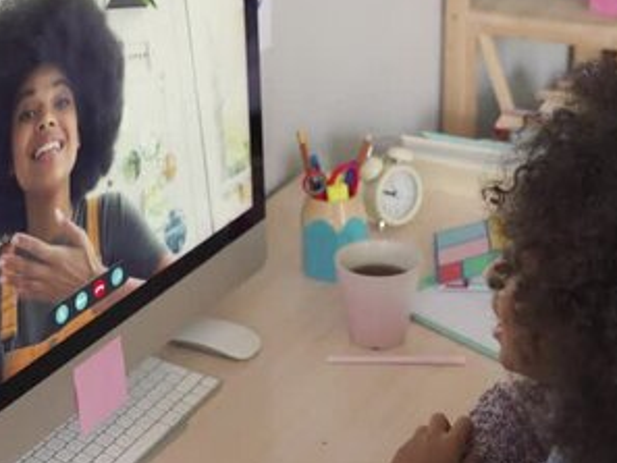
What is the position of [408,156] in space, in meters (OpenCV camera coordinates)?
(0.13, -0.09, 1.66)

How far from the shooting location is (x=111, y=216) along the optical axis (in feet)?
3.65

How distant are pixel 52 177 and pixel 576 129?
417 millimetres

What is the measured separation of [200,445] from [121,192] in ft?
0.82

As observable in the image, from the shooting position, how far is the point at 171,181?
1.19 meters

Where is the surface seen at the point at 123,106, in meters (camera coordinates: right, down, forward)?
(-0.16, -0.11, 1.10)

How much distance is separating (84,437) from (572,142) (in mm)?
560

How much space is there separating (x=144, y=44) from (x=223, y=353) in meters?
0.36

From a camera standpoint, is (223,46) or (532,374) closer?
(532,374)

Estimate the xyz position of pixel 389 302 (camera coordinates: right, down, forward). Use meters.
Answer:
(0.08, 0.07, 1.32)

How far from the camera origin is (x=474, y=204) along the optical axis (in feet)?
5.42

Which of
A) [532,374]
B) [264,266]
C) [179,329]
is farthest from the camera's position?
[264,266]

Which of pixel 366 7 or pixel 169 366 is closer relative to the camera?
pixel 169 366

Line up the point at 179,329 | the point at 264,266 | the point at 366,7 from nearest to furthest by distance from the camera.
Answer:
1. the point at 179,329
2. the point at 264,266
3. the point at 366,7

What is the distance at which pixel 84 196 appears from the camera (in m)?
1.07

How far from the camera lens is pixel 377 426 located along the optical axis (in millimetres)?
1219

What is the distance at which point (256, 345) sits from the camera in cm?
134

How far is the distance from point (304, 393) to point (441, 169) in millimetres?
517

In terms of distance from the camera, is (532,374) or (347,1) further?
(347,1)

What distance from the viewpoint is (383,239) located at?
145cm

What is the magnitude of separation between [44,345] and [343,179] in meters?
0.52

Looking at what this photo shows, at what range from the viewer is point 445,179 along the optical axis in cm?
169

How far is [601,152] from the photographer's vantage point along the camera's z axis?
825 millimetres
